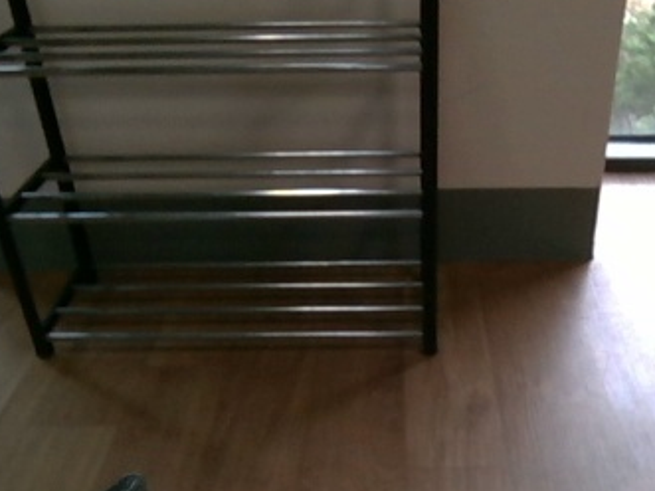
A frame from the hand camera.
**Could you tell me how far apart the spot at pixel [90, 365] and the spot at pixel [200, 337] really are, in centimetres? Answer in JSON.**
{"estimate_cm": 13.8}

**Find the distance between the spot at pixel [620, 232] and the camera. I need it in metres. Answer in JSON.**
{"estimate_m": 1.185}

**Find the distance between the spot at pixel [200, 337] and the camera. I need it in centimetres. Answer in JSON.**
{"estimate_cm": 103.6}

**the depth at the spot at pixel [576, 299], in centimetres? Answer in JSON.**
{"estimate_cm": 103.4}

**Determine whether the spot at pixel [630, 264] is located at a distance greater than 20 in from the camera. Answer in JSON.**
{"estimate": true}

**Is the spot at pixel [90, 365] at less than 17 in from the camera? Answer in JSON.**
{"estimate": false}

